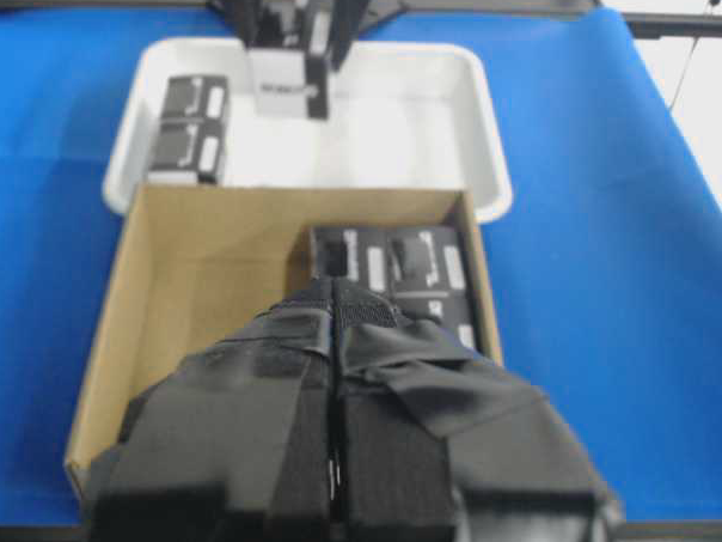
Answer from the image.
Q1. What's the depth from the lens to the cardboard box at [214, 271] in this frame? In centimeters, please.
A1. 53.2 centimeters.

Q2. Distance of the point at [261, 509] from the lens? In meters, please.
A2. 0.077 meters.

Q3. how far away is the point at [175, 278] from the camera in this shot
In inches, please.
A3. 20.6 inches.

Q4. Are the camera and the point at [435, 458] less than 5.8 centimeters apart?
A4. No.

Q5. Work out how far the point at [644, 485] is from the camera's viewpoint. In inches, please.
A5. 17.9 inches.

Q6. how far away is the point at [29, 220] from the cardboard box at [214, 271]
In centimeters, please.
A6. 14.3 centimeters.

